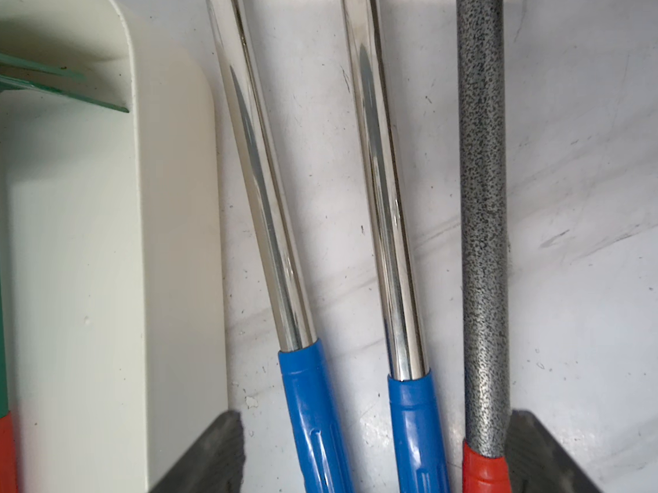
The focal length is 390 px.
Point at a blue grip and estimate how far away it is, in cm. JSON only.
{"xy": [328, 477], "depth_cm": 21.4}
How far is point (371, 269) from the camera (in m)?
0.24
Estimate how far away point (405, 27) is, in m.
0.23
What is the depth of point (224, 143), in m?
0.26
